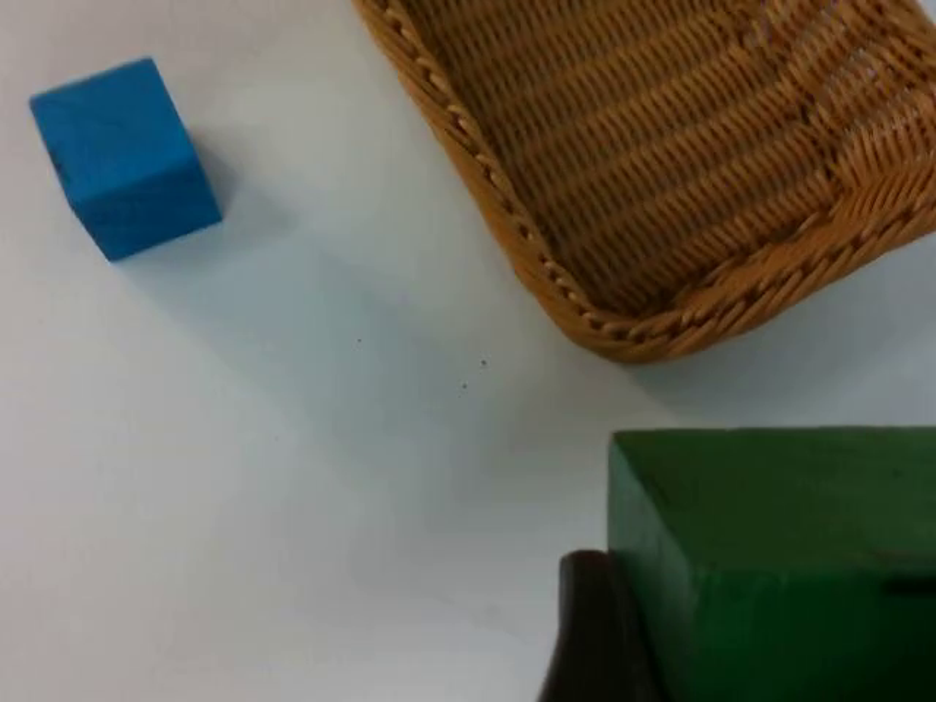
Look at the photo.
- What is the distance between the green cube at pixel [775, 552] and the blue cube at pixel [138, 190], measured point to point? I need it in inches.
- Approximately 12 inches.
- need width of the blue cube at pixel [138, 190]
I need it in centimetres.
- Approximately 5 centimetres.
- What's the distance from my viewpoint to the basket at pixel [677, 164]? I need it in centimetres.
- Approximately 39 centimetres.
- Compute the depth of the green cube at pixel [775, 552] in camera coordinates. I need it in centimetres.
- Approximately 8 centimetres.
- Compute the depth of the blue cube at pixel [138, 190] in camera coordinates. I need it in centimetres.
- Approximately 33 centimetres.
